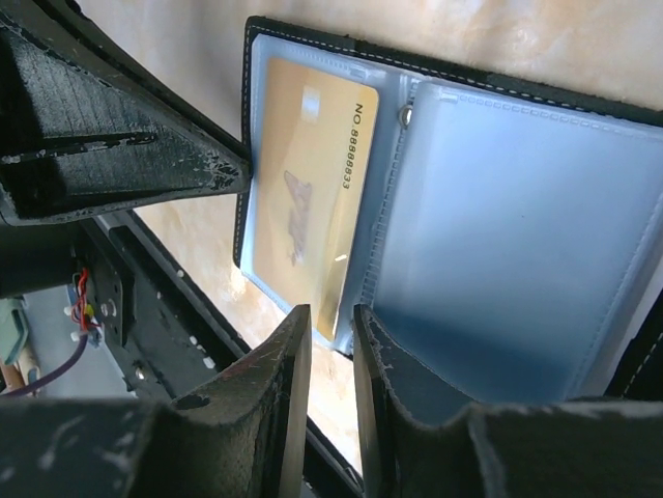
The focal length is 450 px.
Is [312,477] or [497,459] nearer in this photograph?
[497,459]

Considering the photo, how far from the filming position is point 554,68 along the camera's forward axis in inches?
3.86

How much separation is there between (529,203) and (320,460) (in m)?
0.16

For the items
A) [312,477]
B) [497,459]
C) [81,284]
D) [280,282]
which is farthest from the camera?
[81,284]

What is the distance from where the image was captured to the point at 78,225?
35.1cm

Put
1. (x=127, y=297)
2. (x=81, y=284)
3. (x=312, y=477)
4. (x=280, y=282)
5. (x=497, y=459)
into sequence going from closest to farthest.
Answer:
(x=497, y=459) → (x=280, y=282) → (x=312, y=477) → (x=127, y=297) → (x=81, y=284)

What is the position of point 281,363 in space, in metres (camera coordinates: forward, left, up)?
(0.093, 0.010, -0.024)

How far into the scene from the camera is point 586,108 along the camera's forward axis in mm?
91

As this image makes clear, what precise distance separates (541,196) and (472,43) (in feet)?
0.14

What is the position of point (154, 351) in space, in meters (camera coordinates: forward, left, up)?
(0.312, 0.122, -0.071)

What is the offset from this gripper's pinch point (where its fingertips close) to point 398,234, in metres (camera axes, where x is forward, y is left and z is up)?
(-0.017, -0.019, 0.026)

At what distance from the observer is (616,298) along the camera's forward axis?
0.299 feet

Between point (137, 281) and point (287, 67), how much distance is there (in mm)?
223

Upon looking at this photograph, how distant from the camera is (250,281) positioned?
210mm

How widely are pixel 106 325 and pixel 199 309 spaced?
0.447ft

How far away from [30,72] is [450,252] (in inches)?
5.54

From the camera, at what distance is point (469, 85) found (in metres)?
0.11

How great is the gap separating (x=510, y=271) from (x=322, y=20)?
9.9 cm

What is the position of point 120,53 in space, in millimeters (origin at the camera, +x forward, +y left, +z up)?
(159, 74, 69)

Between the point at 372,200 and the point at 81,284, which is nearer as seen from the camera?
the point at 372,200

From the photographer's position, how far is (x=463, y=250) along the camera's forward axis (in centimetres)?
11.6

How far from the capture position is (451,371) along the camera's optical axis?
12.7cm

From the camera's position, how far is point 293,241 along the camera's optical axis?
163 mm

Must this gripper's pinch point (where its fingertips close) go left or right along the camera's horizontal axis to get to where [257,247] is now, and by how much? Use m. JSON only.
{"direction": "left", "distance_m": 0.030}

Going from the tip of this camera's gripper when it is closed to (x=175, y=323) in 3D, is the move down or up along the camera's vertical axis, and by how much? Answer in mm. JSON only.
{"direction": "down", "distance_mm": 25}

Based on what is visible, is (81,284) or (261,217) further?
(81,284)

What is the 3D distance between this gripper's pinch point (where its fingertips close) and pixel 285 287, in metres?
0.03
